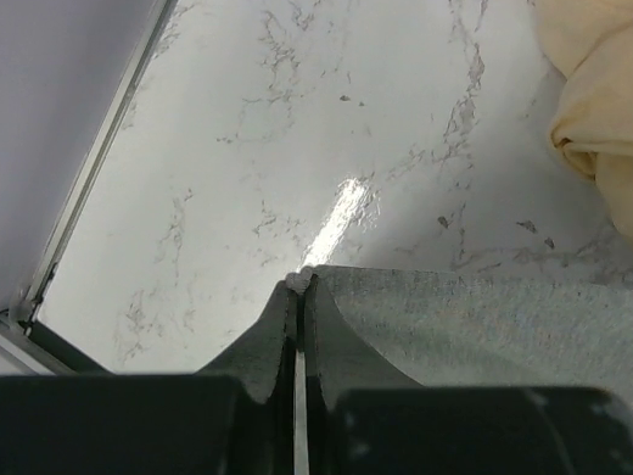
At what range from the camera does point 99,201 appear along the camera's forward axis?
0.441 metres

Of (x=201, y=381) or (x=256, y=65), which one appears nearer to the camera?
(x=201, y=381)

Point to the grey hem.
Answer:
[496, 328]

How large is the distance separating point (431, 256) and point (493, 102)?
0.412 ft

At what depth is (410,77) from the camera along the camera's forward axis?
37.1 centimetres

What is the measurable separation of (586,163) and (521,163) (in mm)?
44

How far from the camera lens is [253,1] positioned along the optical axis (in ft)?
1.286

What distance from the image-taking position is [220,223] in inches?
16.37

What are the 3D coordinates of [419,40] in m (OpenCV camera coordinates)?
(0.079, -0.152, 0.367)

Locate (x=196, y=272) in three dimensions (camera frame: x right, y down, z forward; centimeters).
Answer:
(-10.7, 3.1, 42.5)

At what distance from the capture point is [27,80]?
1.252 feet

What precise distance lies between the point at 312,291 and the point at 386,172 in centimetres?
26.3

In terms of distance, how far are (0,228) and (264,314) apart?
439mm

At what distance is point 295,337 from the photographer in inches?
4.01

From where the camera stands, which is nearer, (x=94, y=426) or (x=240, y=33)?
(x=94, y=426)

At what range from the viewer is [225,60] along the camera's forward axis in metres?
0.402

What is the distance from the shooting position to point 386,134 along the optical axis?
379 mm

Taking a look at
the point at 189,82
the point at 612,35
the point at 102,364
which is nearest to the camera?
the point at 612,35
